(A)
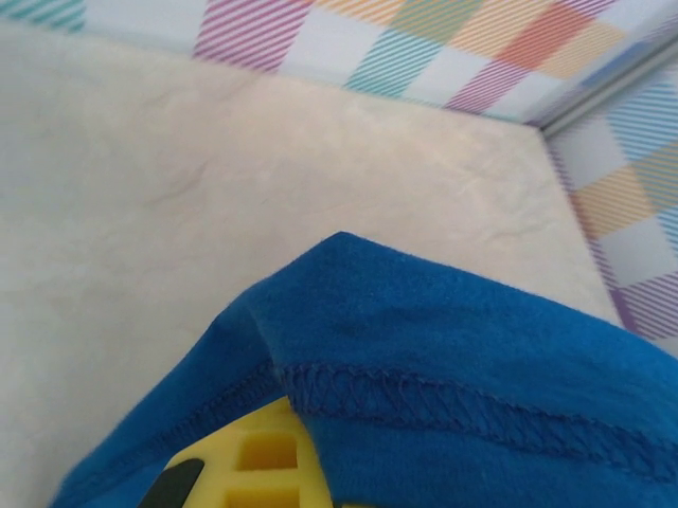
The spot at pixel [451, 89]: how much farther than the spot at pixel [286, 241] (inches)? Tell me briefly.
About 7.5 in.
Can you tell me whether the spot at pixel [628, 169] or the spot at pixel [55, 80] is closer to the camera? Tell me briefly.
The nearer one is the spot at pixel [55, 80].
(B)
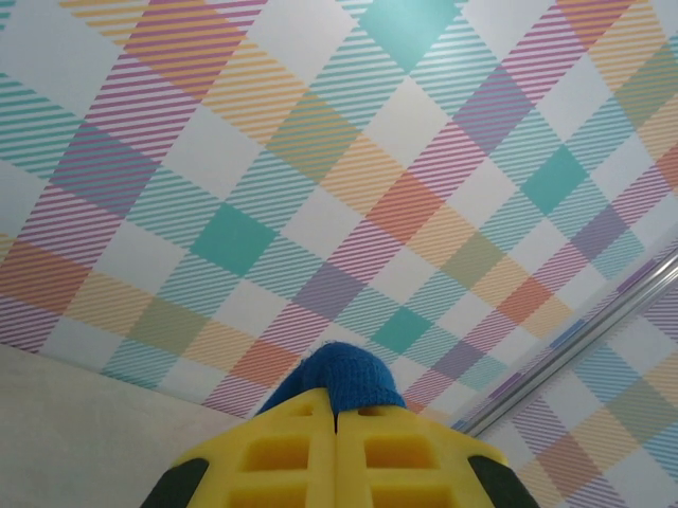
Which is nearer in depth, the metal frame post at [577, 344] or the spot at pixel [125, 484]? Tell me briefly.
The spot at pixel [125, 484] sits closer.
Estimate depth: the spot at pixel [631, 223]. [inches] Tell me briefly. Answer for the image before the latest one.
It's 25.1 in away.
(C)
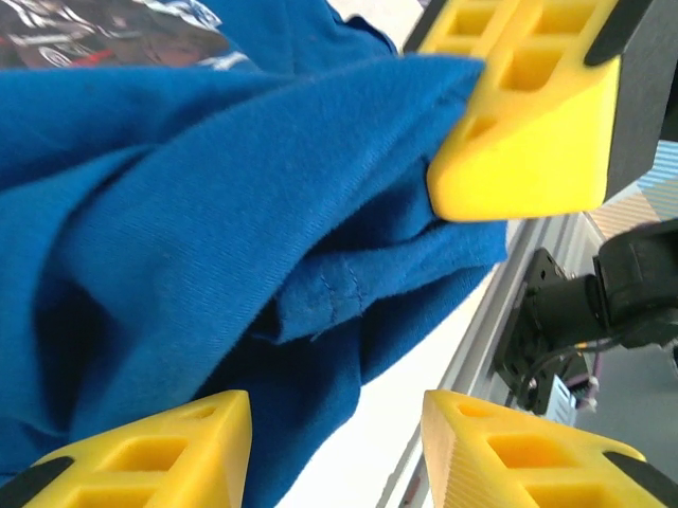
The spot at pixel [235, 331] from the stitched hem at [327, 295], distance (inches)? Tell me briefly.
It's about 0.9 in.
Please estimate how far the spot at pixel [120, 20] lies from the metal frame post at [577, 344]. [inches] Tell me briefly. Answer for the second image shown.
~37.7 in
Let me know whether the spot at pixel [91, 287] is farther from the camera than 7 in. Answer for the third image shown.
No
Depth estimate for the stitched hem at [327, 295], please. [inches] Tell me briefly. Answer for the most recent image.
It's 3.6 in away.
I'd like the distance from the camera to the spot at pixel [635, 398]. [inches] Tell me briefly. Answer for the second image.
About 30.6 in.
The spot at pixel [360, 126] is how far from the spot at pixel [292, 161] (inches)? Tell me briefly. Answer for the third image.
approx 0.6 in
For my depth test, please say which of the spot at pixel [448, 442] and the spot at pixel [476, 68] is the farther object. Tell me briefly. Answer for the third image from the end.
It would be the spot at pixel [476, 68].
